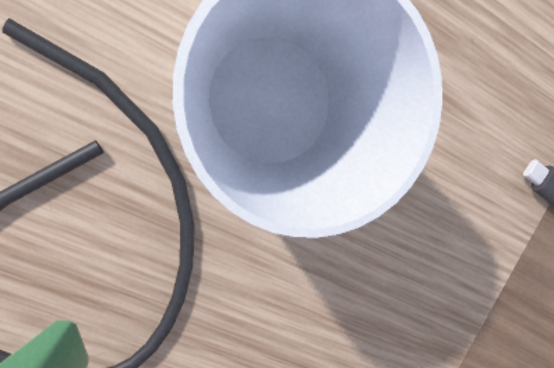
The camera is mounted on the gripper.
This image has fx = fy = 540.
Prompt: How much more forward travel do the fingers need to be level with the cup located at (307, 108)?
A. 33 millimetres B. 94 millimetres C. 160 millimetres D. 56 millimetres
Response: C

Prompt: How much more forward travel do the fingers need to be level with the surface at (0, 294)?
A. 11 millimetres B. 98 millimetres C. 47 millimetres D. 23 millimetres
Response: B

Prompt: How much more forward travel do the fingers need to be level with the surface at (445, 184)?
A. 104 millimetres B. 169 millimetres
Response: B

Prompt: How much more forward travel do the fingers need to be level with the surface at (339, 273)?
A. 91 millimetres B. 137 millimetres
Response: B

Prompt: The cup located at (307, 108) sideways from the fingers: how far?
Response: Left by 10 millimetres

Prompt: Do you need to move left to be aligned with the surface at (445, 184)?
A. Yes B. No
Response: B

